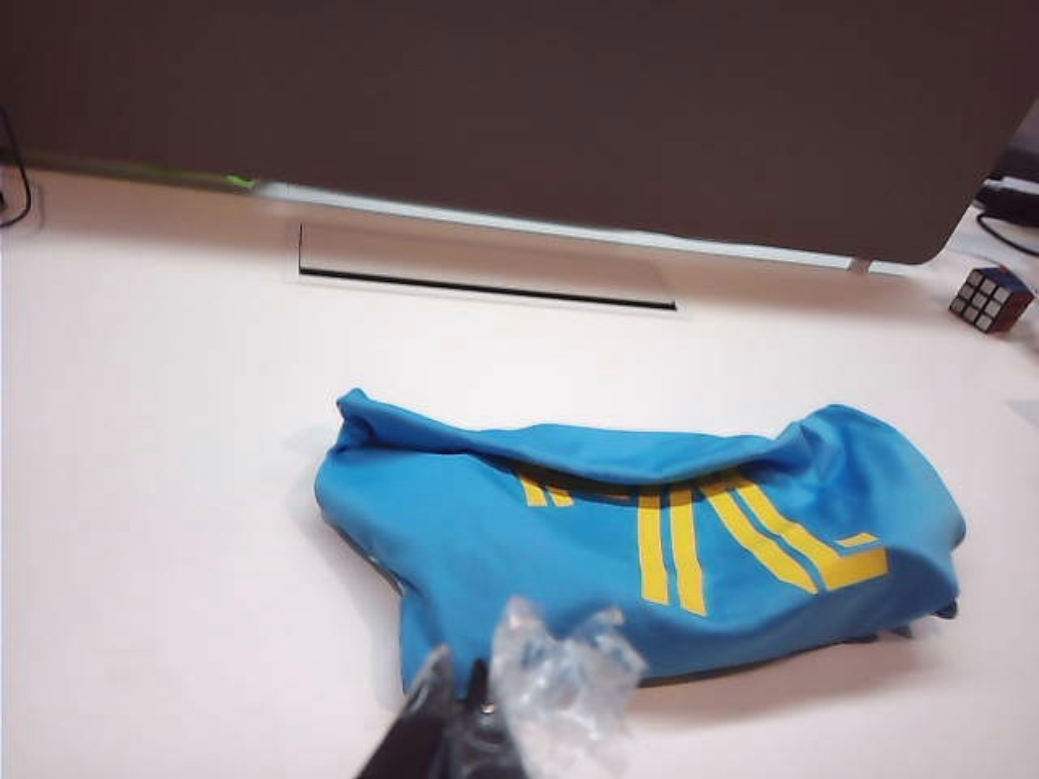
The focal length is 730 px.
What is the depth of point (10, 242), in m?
0.58
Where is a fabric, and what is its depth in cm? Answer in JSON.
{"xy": [741, 550], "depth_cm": 45.1}
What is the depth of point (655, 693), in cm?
39.9
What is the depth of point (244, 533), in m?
0.42
